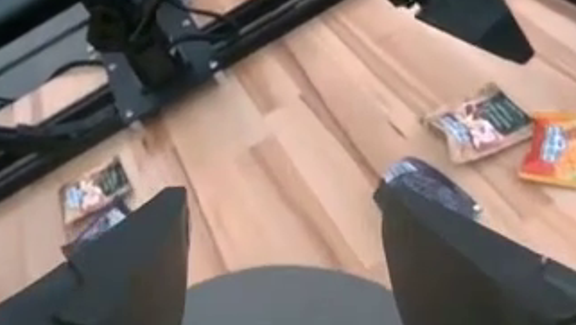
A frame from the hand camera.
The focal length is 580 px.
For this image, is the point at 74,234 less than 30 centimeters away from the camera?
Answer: no
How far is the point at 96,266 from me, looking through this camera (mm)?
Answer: 71 millimeters
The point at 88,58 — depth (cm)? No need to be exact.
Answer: 77 centimeters
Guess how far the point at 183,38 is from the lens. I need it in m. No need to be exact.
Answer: 0.64 meters
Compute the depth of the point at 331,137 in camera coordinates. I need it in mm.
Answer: 538 millimeters
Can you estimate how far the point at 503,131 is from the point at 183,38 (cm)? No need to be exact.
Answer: 35 centimeters
